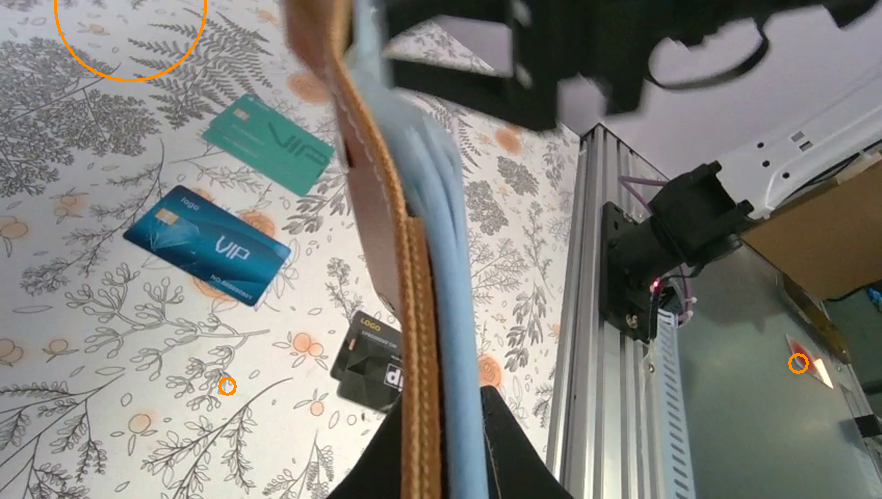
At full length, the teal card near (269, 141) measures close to 9 centimeters.
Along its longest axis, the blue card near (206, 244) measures 9 centimeters.
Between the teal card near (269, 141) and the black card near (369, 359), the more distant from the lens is the teal card.
